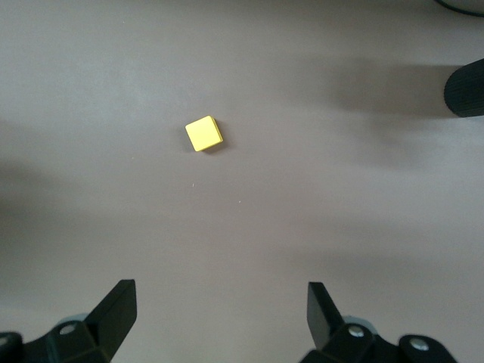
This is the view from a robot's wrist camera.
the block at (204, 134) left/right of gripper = left
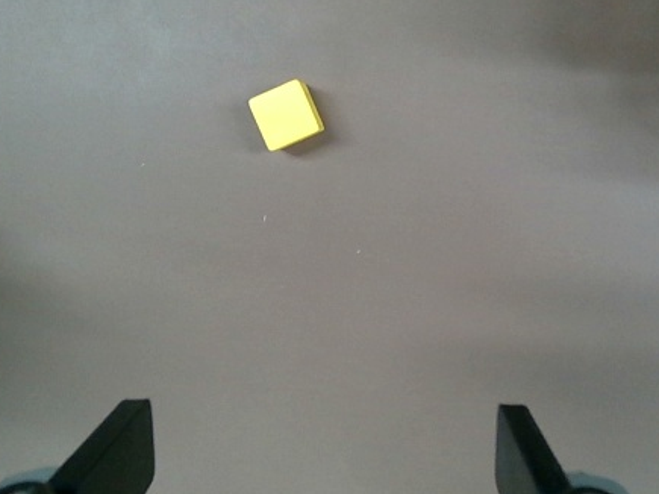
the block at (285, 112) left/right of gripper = left
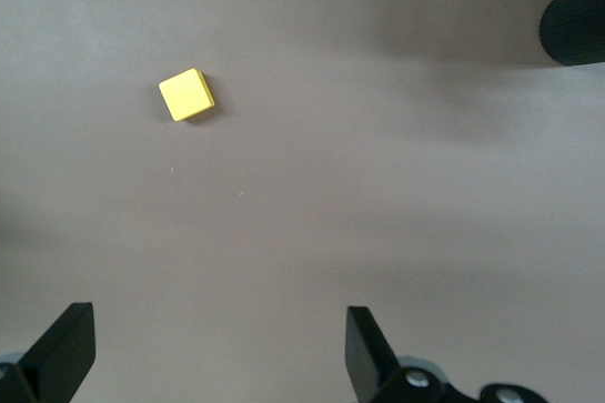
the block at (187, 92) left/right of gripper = left
